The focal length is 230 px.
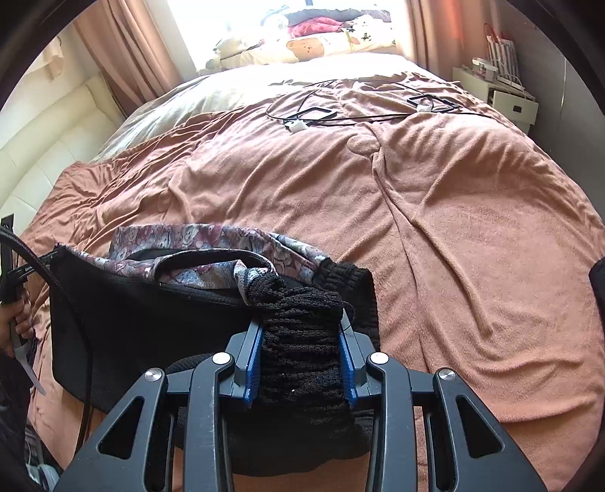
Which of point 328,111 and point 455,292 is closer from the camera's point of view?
point 455,292

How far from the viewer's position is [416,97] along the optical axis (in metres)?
0.40

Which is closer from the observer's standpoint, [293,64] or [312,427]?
[312,427]

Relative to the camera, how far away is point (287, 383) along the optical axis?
9.8 centimetres

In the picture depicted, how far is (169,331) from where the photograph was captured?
15.9 cm

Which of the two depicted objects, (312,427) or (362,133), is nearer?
(312,427)

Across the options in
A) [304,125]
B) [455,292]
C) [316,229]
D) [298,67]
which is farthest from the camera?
[298,67]

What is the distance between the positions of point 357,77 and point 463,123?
0.37 meters

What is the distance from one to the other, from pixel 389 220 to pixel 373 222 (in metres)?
0.02

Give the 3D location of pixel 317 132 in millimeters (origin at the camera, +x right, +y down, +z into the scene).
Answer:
(32, -222, 371)

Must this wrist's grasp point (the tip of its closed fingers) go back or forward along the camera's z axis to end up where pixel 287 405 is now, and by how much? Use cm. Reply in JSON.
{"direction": "back", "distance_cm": 3.3}

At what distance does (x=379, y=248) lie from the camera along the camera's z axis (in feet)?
0.80

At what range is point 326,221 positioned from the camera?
285 millimetres

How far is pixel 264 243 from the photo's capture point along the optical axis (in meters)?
0.25

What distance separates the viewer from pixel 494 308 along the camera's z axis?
170mm

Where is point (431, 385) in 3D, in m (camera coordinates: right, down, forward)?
(0.046, 0.042, 0.066)

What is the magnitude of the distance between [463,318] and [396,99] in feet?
1.57

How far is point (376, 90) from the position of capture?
0.47 m

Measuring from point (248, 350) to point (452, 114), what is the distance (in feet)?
1.71

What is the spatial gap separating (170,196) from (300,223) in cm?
28.4

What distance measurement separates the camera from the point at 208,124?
1.992 feet

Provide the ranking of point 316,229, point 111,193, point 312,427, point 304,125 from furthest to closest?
point 111,193, point 304,125, point 316,229, point 312,427

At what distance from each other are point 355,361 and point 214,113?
0.80m

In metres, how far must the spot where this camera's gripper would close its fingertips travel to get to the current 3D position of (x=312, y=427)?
0.06

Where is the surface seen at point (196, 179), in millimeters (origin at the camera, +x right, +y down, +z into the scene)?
(-186, -151, 395)

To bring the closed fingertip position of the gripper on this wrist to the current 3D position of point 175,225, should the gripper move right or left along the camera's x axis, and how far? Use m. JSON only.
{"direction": "left", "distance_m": 0.199}

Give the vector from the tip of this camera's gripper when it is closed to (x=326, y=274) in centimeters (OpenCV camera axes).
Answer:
(2.2, -2.6, 7.3)
